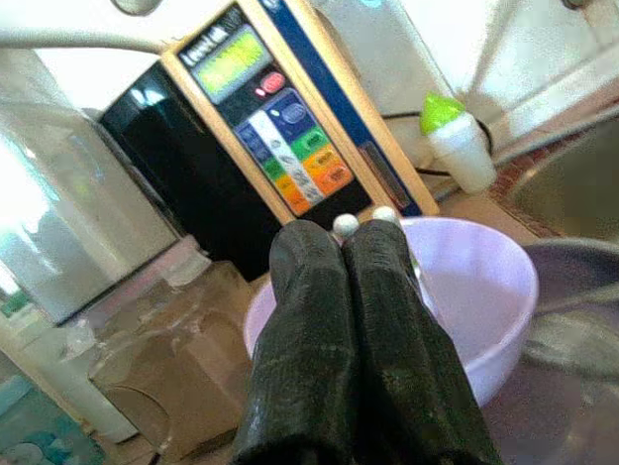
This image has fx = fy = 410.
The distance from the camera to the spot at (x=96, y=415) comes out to 415 mm.
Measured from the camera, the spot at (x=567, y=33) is 458 mm away.
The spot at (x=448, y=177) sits 496 mm from the camera.
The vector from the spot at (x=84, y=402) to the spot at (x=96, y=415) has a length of 19 mm.
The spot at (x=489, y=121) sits 489 mm from the camera.
